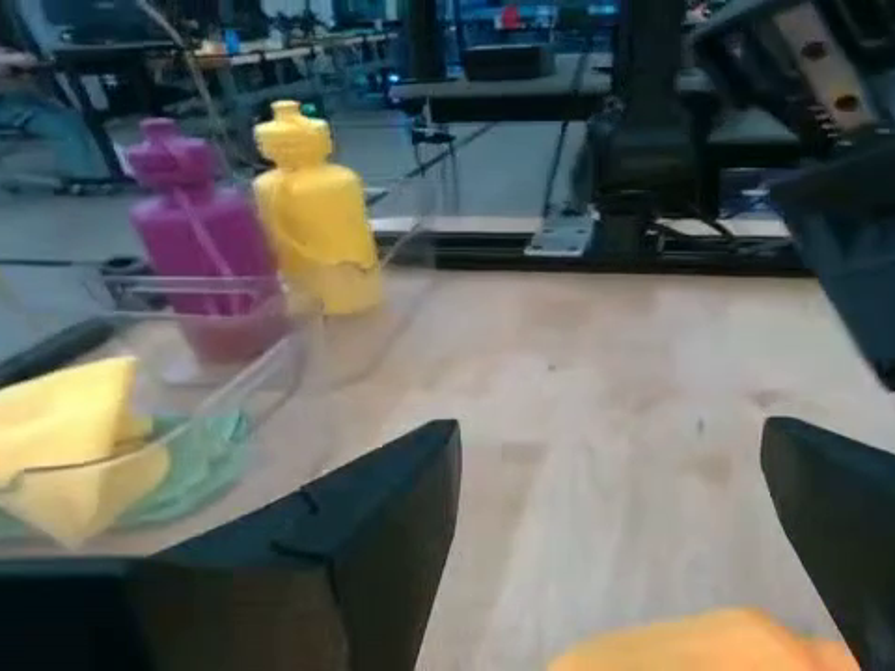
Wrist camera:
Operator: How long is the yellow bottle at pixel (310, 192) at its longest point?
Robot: 7.3 inches
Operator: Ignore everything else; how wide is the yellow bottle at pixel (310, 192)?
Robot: 3.4 inches
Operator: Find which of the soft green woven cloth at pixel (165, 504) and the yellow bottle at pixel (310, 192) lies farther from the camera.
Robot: The yellow bottle
